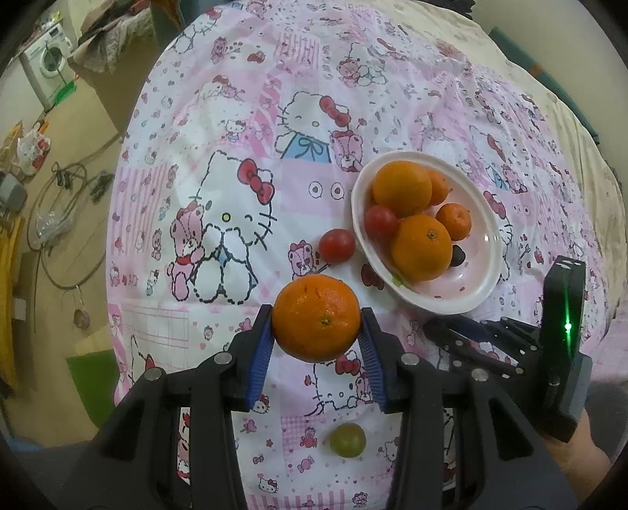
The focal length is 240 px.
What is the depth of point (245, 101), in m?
0.24
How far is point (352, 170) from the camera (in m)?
0.25
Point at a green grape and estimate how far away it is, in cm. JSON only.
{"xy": [347, 441], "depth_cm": 14.3}
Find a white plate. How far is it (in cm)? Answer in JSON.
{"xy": [465, 285], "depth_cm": 22.9}
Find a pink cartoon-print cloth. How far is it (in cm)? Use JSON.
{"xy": [258, 121], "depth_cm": 23.7}
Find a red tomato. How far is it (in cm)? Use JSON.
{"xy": [336, 246], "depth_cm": 20.2}
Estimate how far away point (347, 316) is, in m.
0.10
